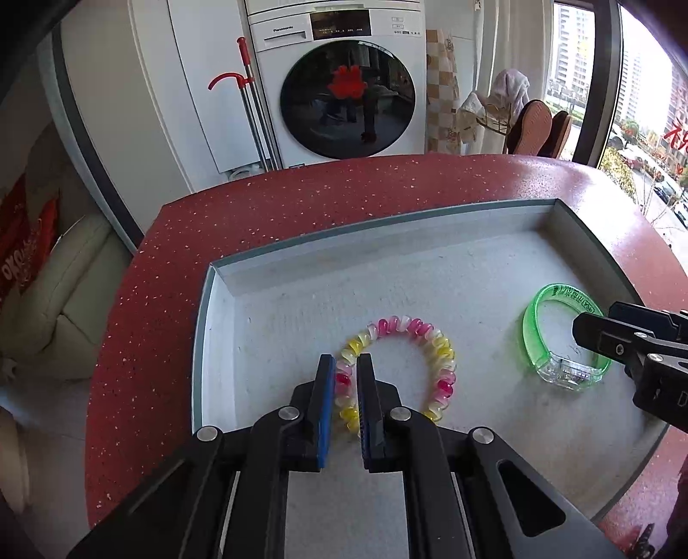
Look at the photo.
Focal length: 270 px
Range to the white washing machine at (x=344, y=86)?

Roughly 72.1 cm.

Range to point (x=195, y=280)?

Roughly 20.2 cm.

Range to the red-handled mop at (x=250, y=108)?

Roughly 58.2 cm.

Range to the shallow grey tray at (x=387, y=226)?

Roughly 16.8 cm.

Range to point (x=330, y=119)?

Roughly 82.4 cm.

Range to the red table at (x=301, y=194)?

Roughly 25.9 cm.

